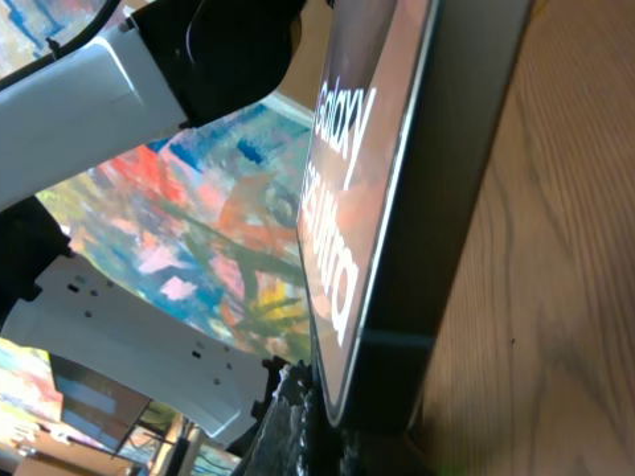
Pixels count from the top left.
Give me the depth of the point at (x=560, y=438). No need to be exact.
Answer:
I'd say 282 mm.
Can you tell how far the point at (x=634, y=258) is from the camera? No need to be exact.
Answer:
It's about 293 mm away.
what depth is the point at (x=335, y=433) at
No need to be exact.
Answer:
67 mm.
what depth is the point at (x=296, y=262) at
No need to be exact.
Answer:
Roughly 1135 mm from the viewpoint.
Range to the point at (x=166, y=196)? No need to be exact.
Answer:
Close to 1062 mm.
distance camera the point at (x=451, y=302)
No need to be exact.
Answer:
Depth: 468 mm.
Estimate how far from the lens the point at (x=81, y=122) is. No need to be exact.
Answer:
The point at (x=81, y=122) sits about 214 mm away.
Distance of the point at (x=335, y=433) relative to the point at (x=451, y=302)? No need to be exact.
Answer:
Best guess: 427 mm.
